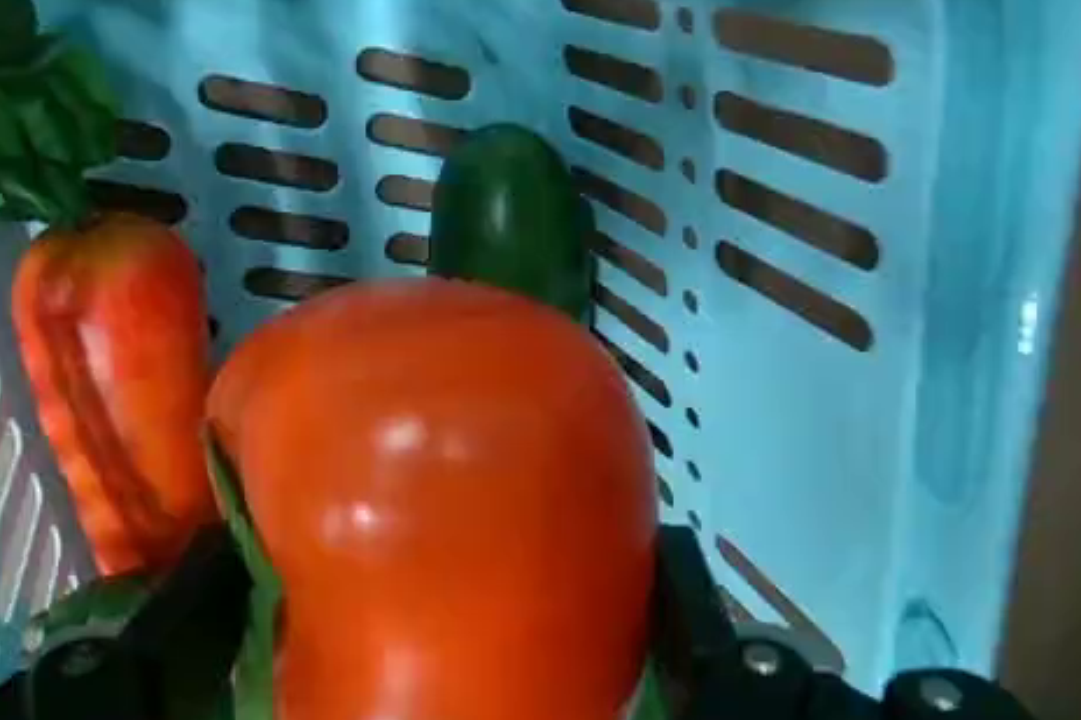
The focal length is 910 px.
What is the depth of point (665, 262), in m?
0.221
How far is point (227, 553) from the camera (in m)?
0.135
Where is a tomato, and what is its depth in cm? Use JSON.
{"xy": [432, 513], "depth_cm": 11.3}
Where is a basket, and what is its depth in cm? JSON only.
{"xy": [870, 138], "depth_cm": 15.0}
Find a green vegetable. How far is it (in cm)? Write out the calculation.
Pixel: (513, 215)
Edge pixels: (437, 186), (589, 236)
Apparent size = √((589 - 437)² + (236 - 186)²) = 160 px
True size ≈ 4.3 cm
Depth = focal length · true size / apparent size = 910 · 4.3 / 160 = 24.5 cm
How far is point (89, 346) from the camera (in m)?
0.201
